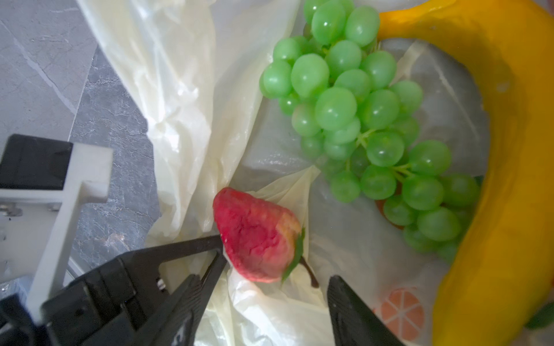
The z-distance from the camera to the red strawberry near [254, 233] is 0.129m.
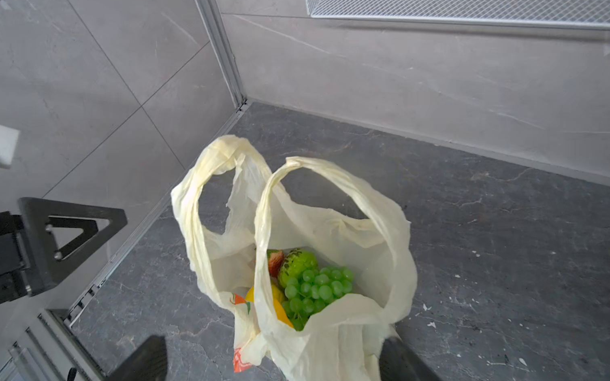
The z-distance from the camera to the knobbly green ball near [297, 262] is 0.454m.
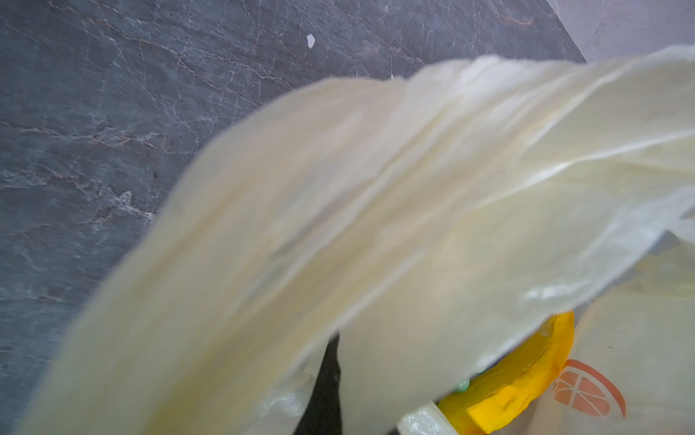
The z-distance from the camera to the spot at pixel [79, 204] is 0.115m.
